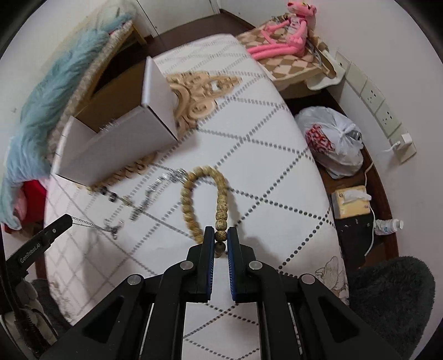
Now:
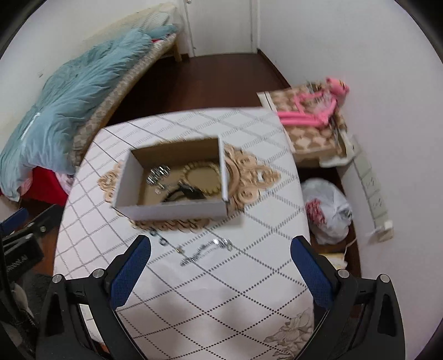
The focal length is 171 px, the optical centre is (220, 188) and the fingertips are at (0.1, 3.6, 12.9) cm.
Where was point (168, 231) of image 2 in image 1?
[116, 183]
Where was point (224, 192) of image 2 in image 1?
[145, 97]
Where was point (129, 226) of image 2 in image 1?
[86, 194]
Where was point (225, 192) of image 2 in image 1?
[146, 97]
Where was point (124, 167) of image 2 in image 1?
[67, 132]
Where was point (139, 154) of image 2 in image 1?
[83, 116]
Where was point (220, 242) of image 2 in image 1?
[171, 176]
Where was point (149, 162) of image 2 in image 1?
[97, 121]
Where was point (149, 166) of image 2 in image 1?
[97, 125]
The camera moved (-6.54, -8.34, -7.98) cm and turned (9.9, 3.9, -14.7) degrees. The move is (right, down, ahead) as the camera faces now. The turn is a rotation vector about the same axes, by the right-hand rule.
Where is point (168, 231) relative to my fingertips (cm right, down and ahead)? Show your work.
In image 1: (116, 183)
Lens distortion: too large to triangulate
Depth ≈ 27.8 cm
Right of the camera ≈ -8.9 cm
Down from the camera ≈ 7.4 cm
From the fingertips = (right, down, depth) − fingertips = (-8.9, 7.4, 27.8) − (0.1, 3.6, 12.9) = (-9.0, 3.8, 14.9) cm
Is that point where the fingertips would close? no
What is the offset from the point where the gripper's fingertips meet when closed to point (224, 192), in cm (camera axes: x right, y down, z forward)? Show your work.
In image 1: (145, 97)
Lens distortion: too large to triangulate
Depth ≈ 22.5 cm
Right of the camera = (x − centre x) × depth / focal length = (224 − 220) × 22.5 / 171 = 0.5 cm
Down from the camera = (y − centre y) × depth / focal length = (192 − 188) × 22.5 / 171 = 0.5 cm
From the fingertips = (right, down, depth) − fingertips = (0.5, 0.5, 22.5) − (0.1, 3.6, 12.9) = (0.4, -3.1, 9.6) cm
Is that point where the fingertips would close? no
